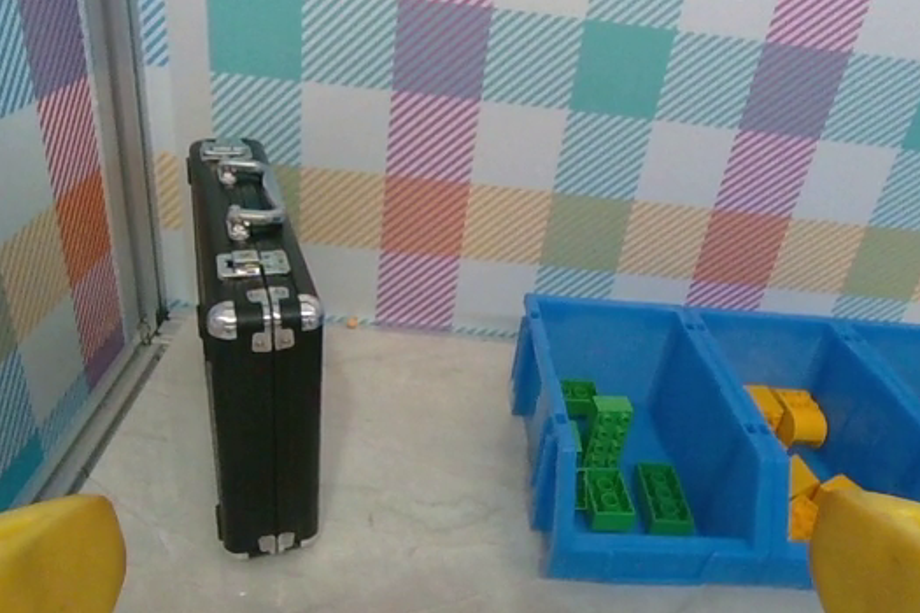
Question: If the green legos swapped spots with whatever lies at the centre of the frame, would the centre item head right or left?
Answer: Right

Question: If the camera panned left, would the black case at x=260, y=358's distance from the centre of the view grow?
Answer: No

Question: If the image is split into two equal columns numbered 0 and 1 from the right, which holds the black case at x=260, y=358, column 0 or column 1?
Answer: Column 1

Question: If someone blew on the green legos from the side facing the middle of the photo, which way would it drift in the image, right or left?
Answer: Right

